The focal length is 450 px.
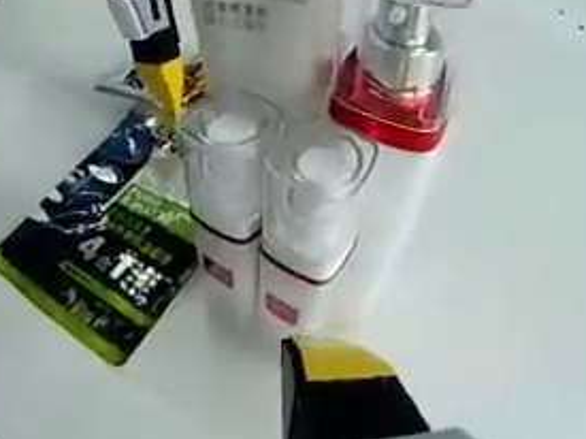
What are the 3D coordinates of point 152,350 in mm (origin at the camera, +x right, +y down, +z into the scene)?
(-64, 65, 205)

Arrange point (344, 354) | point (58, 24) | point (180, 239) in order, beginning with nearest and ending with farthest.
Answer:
point (344, 354)
point (180, 239)
point (58, 24)

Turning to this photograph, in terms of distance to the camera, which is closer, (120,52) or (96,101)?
(96,101)

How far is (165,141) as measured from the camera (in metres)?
0.286

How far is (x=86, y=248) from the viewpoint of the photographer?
23.2 cm

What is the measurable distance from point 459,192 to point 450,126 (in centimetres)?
5.9

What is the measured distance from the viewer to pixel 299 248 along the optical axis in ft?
0.446

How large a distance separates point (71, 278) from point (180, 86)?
146 mm

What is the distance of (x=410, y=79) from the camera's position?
0.120 m

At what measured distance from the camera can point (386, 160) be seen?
13.2cm

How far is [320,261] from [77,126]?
24.1cm

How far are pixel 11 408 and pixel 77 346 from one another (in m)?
0.048

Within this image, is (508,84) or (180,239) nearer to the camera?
(180,239)

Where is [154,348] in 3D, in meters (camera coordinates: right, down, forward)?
(-0.063, 0.064, 0.205)

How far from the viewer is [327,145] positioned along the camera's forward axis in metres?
0.126

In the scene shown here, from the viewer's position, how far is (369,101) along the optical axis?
12.7cm

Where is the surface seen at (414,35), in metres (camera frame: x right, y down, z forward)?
(0.035, -0.046, 0.111)

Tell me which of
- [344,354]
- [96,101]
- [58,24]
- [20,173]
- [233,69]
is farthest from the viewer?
[58,24]

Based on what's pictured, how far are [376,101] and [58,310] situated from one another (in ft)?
0.610

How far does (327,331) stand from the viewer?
21.9cm

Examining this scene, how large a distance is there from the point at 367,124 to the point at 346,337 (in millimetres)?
123

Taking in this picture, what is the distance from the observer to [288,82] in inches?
5.49

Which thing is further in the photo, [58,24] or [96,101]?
[58,24]
